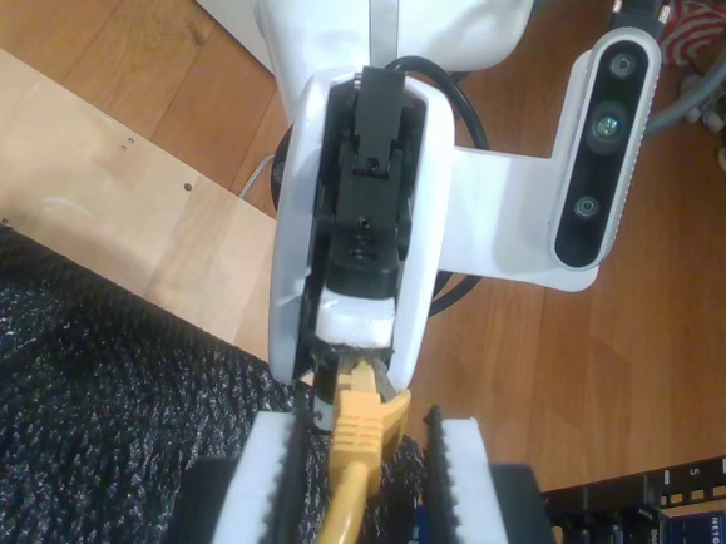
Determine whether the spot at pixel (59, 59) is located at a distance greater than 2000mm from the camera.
nope
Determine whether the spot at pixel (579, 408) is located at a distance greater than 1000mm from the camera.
yep
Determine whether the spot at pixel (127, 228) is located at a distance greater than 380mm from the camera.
yep
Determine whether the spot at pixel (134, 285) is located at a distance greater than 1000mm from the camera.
nope
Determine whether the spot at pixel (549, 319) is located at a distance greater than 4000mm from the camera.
nope
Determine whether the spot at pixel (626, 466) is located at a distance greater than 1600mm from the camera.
yep
